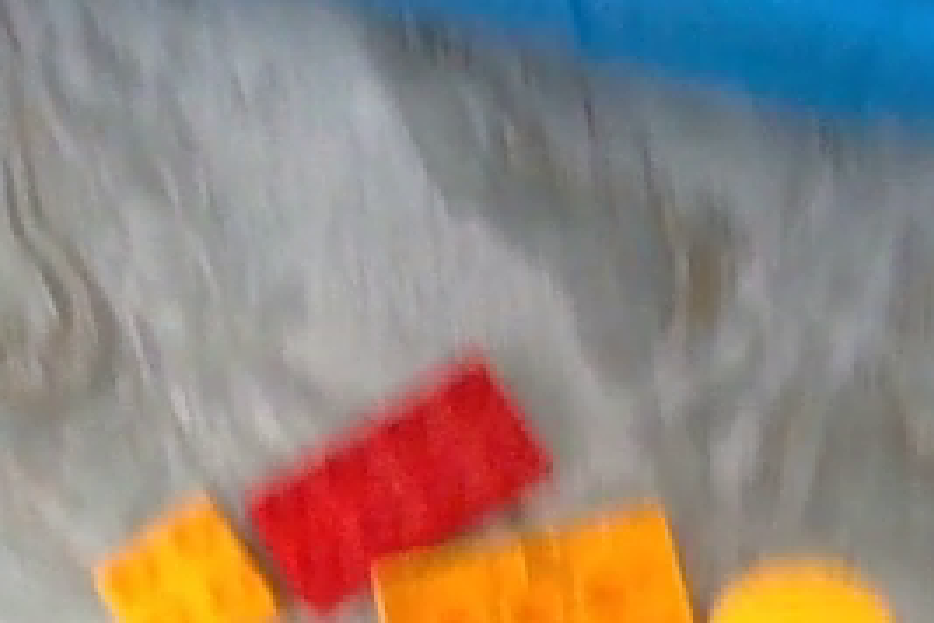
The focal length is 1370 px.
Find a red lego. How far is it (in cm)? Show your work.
Position in the image: (456, 453)
Edge pixels: (278, 565), (519, 410)
Apparent size = sqrt((519 - 278)^2 + (565 - 410)^2) = 287 px
Real size: about 6.3 cm
Depth = focal length * real size / apparent size = 1370 * 6.3 / 287 = 30.1 cm
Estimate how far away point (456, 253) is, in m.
0.34
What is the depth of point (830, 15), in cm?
28.1
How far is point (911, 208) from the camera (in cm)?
32.5
